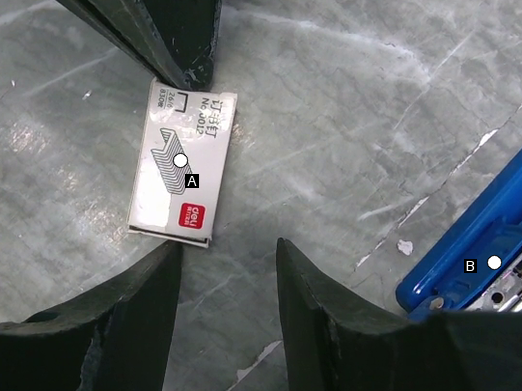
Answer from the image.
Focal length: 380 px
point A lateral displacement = 1.8 cm to the left.
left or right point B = Right.
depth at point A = 14.4 cm.
